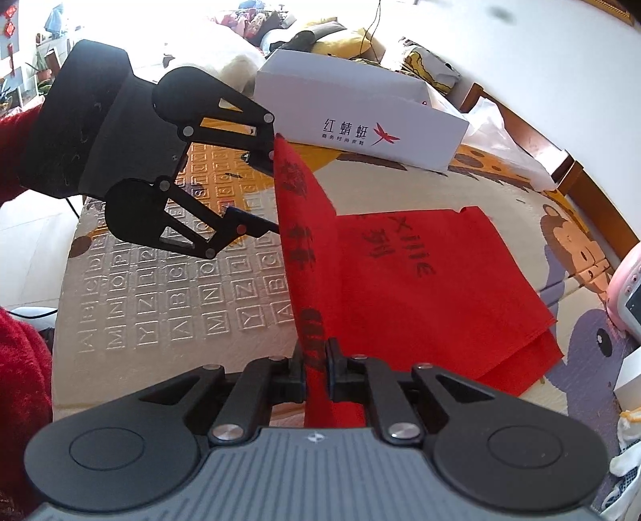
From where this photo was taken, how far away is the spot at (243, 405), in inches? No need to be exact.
3

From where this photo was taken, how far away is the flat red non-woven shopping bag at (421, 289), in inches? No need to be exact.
10

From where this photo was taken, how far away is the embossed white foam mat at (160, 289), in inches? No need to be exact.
8

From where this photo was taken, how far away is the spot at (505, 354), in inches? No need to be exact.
8

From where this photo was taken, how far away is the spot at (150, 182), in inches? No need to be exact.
7

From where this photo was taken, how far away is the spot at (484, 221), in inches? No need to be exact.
13

